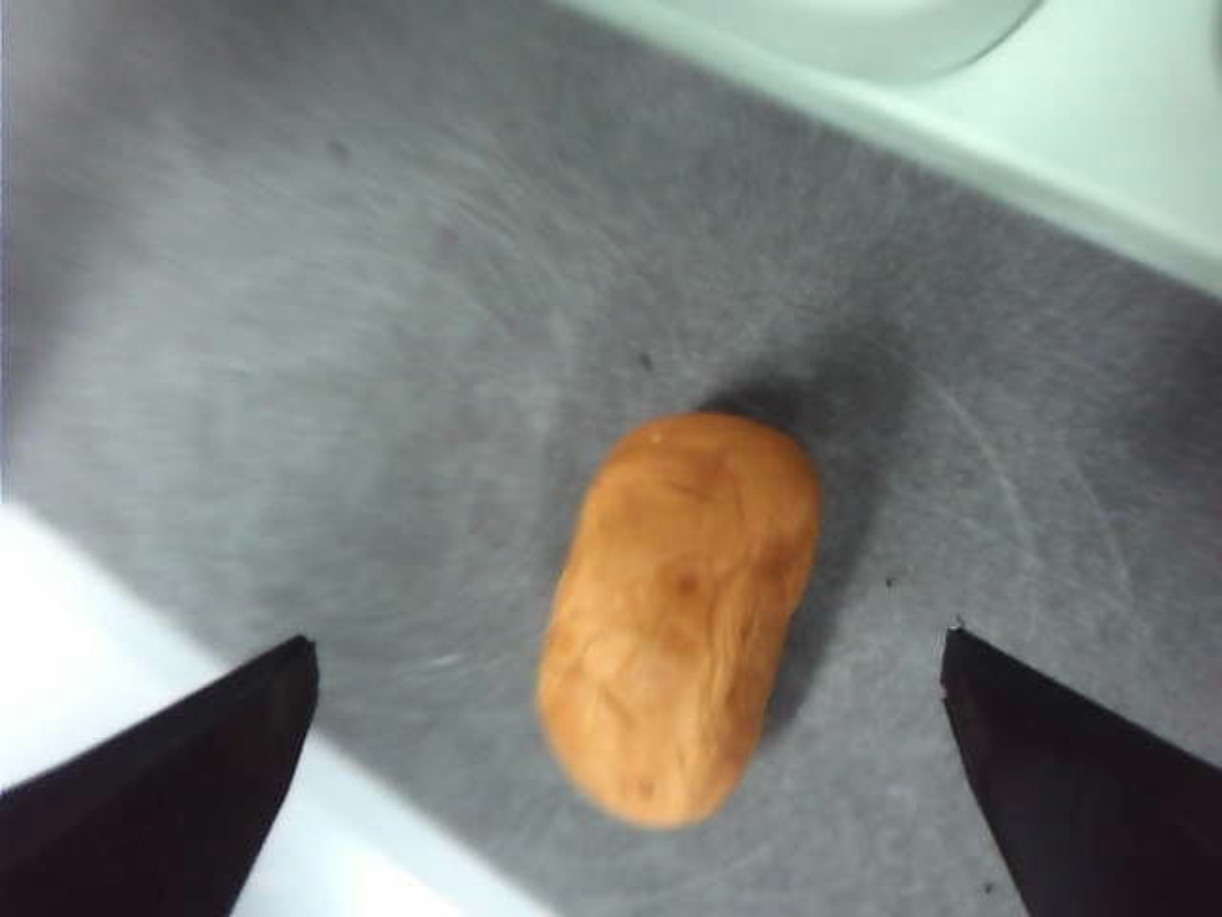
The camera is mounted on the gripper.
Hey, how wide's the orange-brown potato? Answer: 4.9cm
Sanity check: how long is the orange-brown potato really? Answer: 9.0cm
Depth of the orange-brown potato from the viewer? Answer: 16.8cm
